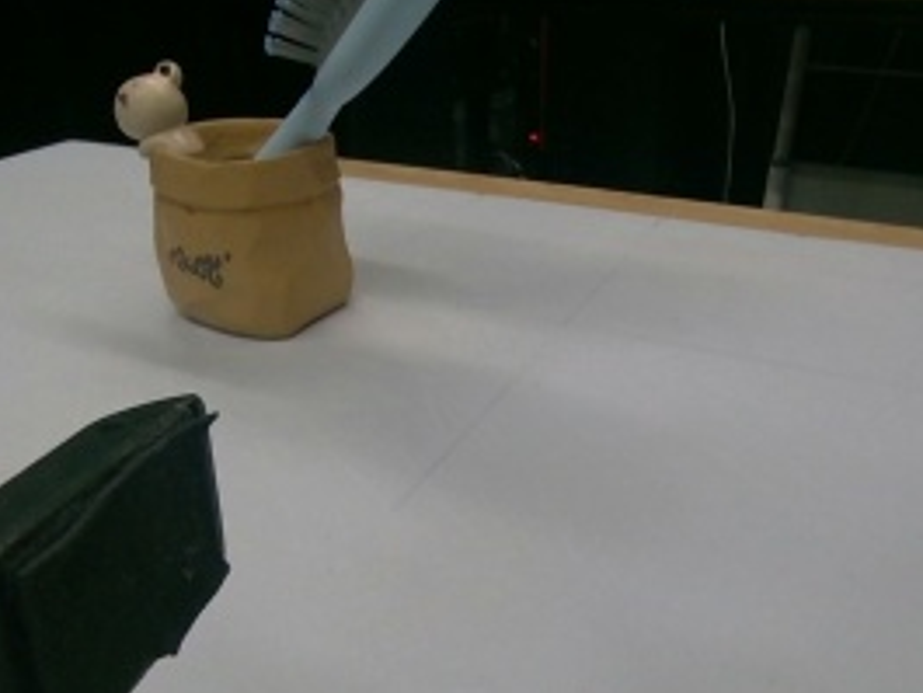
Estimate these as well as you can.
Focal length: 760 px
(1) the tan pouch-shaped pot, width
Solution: Around 76mm.
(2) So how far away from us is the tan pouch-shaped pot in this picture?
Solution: Around 298mm.
